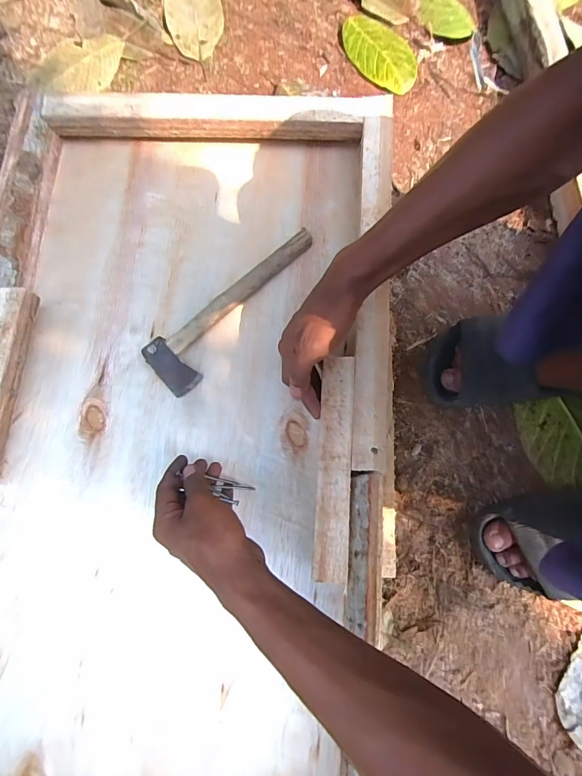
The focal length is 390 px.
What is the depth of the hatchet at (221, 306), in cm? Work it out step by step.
Endpoints: (153, 371), (312, 237)
Real size ≈ 26.2 cm
Size in pixels = √((312 - 153)² + (371 - 237)²) = 208 px
Depth = focal length · real size / size in pixels = 390 · 26.2 / 208 = 49.1 cm
